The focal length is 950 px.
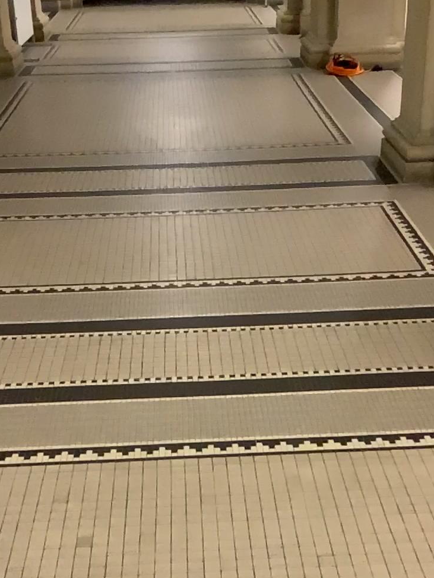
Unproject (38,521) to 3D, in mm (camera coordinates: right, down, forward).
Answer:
(-523, 680, 2738)

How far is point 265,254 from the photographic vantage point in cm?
473

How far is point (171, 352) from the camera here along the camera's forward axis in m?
3.78

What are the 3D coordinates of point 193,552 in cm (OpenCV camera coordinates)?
(-6, 73, 258)

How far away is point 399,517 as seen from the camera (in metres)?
2.71

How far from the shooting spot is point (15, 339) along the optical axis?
13.0 ft

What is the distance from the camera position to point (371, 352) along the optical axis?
12.2ft

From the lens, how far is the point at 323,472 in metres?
2.94

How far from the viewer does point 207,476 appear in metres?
2.94

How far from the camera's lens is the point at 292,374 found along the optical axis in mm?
3564

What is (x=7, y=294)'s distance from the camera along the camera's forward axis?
439cm
